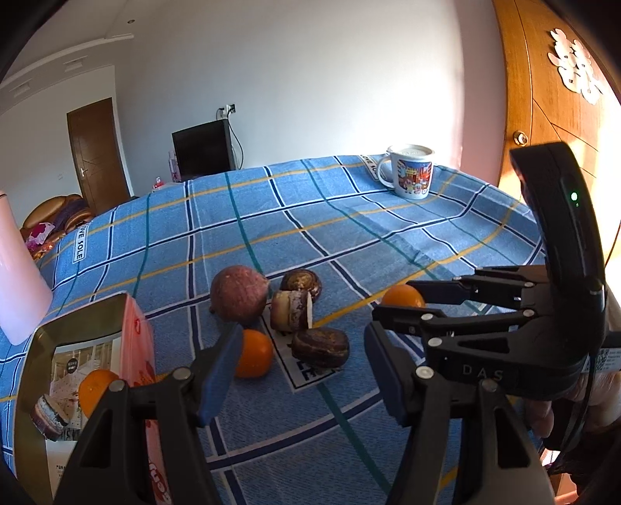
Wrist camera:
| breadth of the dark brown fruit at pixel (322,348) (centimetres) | 3.8 |
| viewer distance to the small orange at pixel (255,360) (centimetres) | 14.4 |
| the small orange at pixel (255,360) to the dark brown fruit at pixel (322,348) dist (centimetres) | 4.4 |
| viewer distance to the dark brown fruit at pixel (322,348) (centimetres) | 14.2 |
